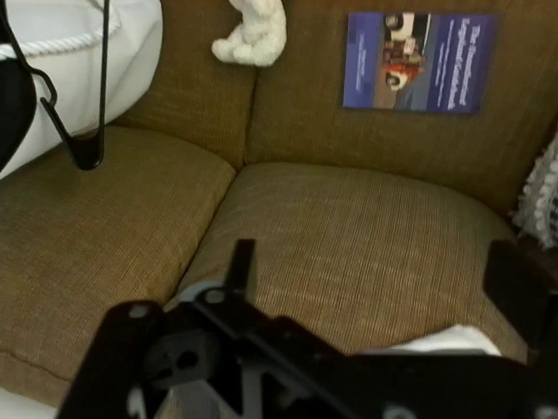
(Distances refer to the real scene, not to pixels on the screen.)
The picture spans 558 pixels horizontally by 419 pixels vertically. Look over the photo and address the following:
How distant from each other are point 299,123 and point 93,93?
0.36 metres

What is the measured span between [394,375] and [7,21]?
1.772ft

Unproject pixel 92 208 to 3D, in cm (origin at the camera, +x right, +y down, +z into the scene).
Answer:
(-28.6, -0.2, 66.3)

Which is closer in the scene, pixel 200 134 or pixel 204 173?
pixel 204 173

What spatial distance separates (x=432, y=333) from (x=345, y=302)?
11.7cm

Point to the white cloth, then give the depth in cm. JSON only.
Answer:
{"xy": [453, 340], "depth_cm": 51.8}

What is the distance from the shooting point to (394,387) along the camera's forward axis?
0.08 m

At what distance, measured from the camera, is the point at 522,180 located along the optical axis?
2.423 ft

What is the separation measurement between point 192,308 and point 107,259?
21.95 inches

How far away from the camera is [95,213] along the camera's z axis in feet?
2.16

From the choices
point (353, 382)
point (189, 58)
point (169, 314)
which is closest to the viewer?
point (353, 382)

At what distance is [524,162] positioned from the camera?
28.63 inches

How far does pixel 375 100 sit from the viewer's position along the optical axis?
29.65 inches

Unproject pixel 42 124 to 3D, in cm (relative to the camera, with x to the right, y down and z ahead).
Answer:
(-29.1, -10.4, 53.2)

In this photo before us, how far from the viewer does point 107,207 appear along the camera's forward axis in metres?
0.67

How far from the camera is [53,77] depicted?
0.52 m

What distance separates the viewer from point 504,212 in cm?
77.1

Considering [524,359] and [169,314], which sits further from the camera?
[524,359]
